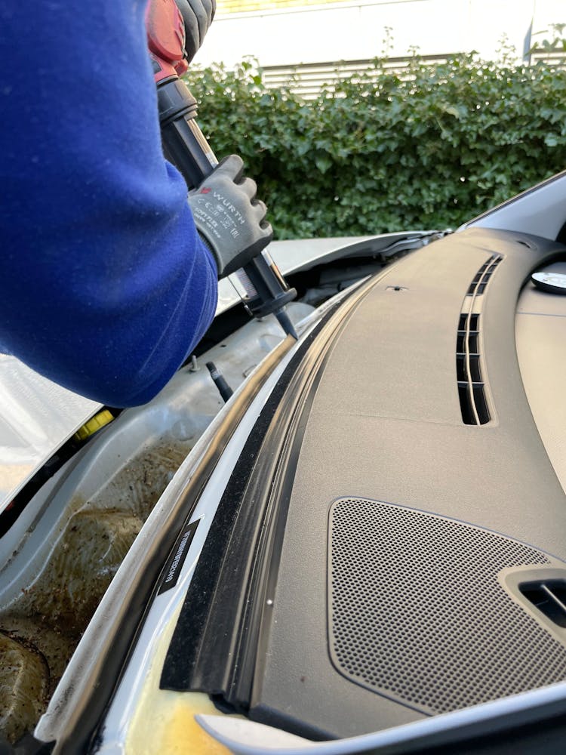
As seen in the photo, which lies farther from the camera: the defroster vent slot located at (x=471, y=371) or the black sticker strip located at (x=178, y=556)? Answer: The defroster vent slot
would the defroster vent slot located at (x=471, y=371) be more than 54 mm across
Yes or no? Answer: No
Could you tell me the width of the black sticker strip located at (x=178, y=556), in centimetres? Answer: 1.2 cm
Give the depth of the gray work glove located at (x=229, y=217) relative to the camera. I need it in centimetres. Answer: 84.5 cm
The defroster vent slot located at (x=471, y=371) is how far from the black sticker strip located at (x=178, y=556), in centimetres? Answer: 39.6 cm
